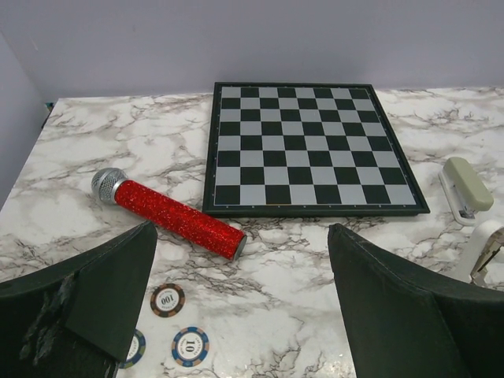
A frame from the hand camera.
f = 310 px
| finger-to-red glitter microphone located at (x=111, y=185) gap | 32.3cm |
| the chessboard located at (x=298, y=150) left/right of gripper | Right |
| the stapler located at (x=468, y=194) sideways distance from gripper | Right: 30.1cm |
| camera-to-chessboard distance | 49.6cm |
